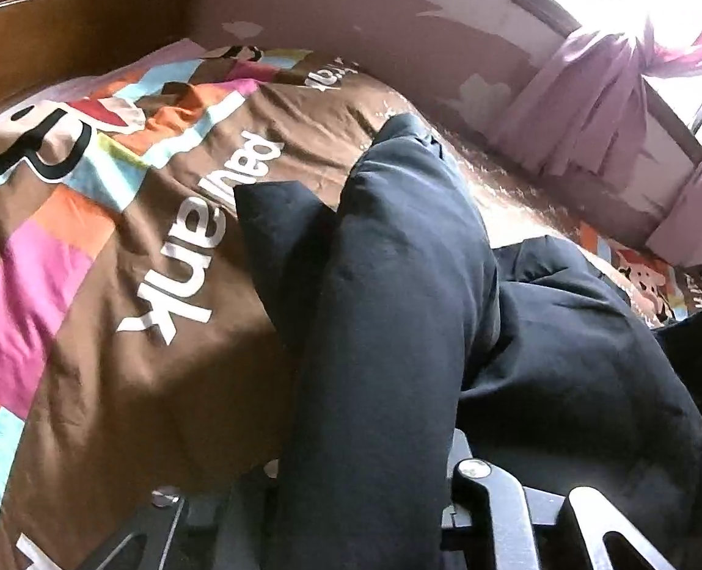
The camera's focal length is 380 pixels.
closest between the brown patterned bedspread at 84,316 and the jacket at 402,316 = The jacket
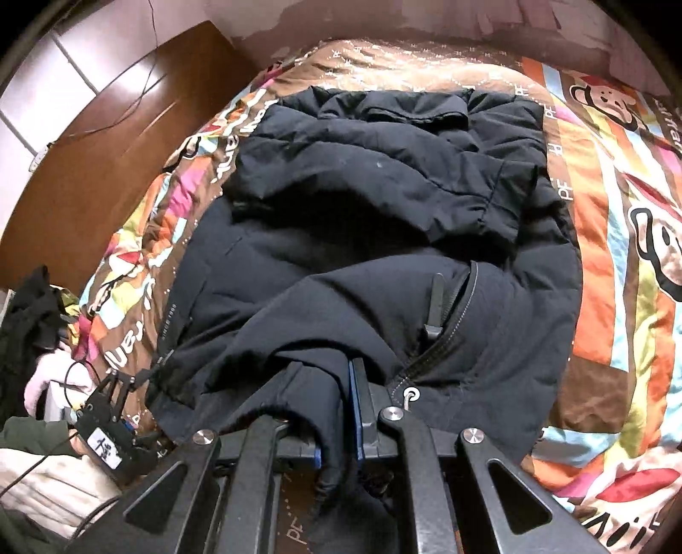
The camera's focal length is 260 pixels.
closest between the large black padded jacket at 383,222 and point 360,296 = Point 360,296
